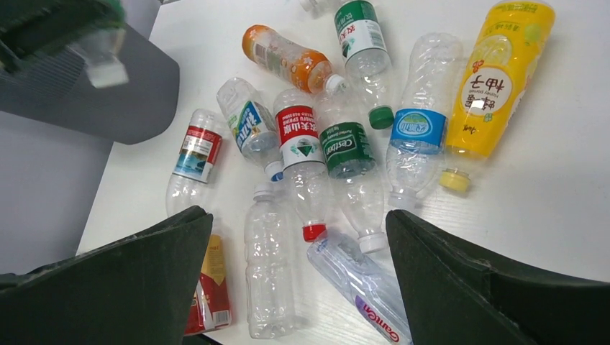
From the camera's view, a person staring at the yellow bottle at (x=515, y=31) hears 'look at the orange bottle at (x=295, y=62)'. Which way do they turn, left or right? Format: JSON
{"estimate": "left"}
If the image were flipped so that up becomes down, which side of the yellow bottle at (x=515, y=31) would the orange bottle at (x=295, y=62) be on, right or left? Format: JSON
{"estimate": "left"}
